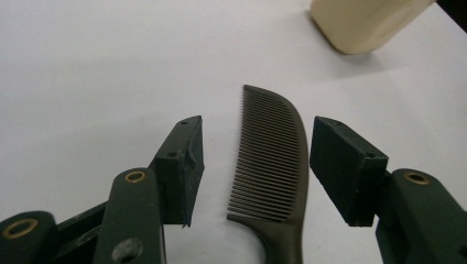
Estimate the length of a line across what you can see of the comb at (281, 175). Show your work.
Real span ≈ 5.0 cm
Edges: (236, 172), (308, 178)
Span in pixels = √((308 − 236)² + (178 − 172)²) = 72 px
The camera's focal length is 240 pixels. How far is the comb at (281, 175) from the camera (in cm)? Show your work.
Depth = focal length × real span ÷ span in pixels = 240 × 5.0 ÷ 72 = 16.7 cm
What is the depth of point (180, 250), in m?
0.120
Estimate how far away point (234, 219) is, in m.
0.134
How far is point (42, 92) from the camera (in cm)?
13.1
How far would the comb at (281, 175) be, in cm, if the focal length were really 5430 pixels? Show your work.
Depth = focal length × real span ÷ span in pixels = 5430 × 5.0 ÷ 72 = 377.1 cm
